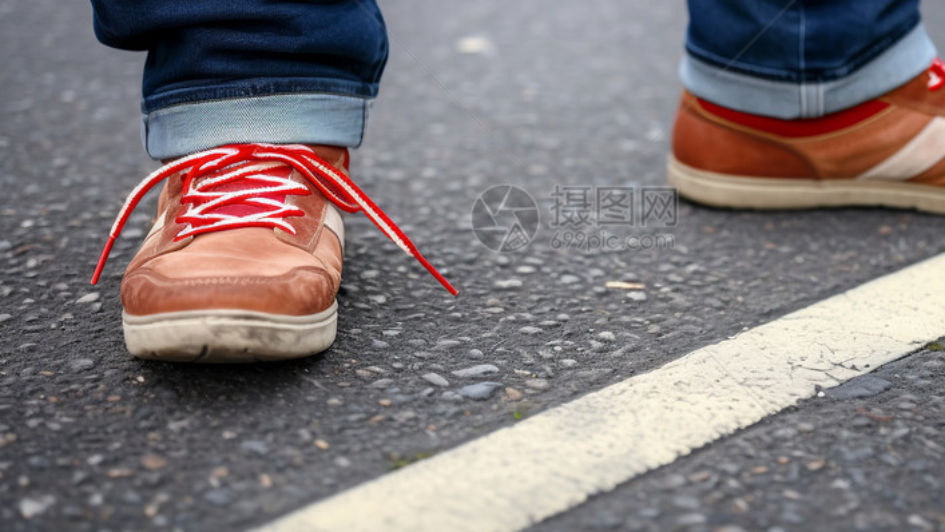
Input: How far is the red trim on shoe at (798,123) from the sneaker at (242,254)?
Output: about 387mm
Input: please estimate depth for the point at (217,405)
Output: about 764mm
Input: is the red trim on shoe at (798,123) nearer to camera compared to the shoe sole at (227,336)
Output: no
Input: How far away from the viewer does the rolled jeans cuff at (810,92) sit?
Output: about 988mm
